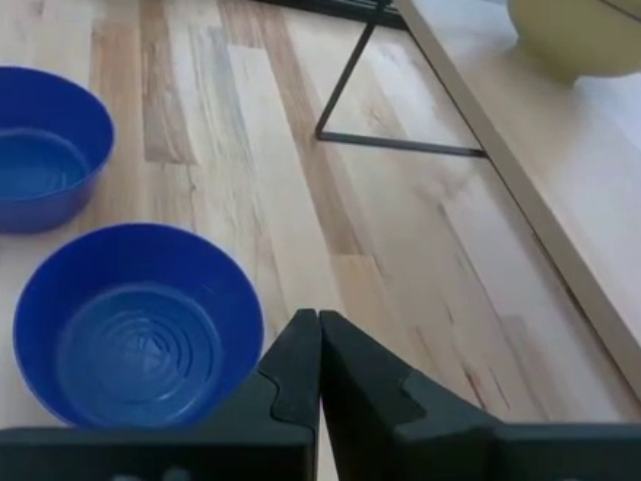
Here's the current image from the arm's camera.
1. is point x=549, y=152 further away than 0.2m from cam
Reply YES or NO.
YES
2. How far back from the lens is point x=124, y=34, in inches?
17.4in or so.
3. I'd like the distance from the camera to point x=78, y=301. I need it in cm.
Estimated at 25.4cm.
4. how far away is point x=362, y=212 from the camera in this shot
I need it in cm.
It's roughly 40.2cm from the lens.
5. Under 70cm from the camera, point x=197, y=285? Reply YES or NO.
YES
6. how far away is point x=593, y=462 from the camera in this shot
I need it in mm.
Around 39mm.
